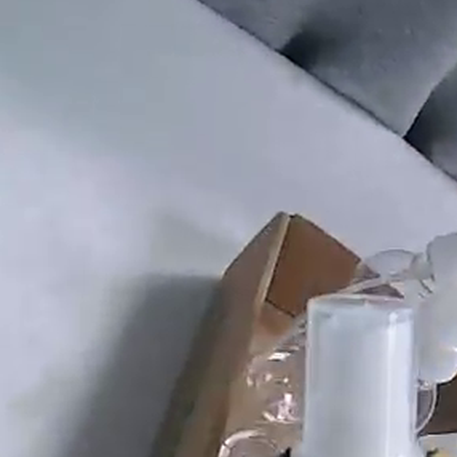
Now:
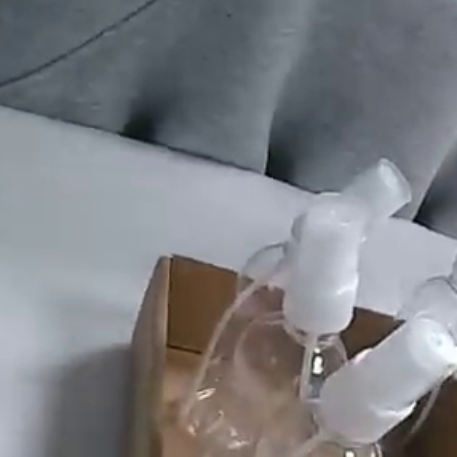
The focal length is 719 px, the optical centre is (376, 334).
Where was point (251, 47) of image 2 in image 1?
[445, 15]
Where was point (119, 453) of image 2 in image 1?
[179, 392]
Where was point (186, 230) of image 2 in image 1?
[309, 172]
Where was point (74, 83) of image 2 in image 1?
out of view
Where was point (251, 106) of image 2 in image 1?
[419, 70]
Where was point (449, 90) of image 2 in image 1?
out of view
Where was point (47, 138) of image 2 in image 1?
[207, 29]
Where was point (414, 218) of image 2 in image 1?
out of view
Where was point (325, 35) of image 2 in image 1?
out of view
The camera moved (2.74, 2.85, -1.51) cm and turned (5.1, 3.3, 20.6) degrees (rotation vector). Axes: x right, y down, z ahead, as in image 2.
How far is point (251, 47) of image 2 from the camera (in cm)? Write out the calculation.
Same point in image 1: (445, 15)
Lens distortion: small
Without the rotation = (445, 15) rotated by (-5.1, -3.3, -20.6) degrees = (301, 91)
Disparity in x = 301 - 251 = 50 px
Pixels from centre = 301 - 376 = -75 px
Depth = (focal length * move right - pixels from centre * move ahead) / disparity = (719 * 2.74 - (-75) * (-1.51)) / 50 = (1970.06 - 113.25) / 50 = 1856.81 / 50 = 37.1 cm
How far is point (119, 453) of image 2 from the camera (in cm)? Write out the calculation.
Same point in image 1: (179, 392)
Lens distortion: small
Without the rotation = (179, 392) rotated by (-5.1, -3.3, -20.6) degrees = (177, 533)
Disparity in y = 533 - 453 = 80 px
Pixels from centre = 533 - 334 = 199 px
Depth = (focal length * move down - pixels from centre * move ahead) / disparity = (719 * 2.85 - 199 * (-1.51)) / 80 = (2049.15 - (-300.49)) / 80 = 2349.64 / 80 = 29.4 cm
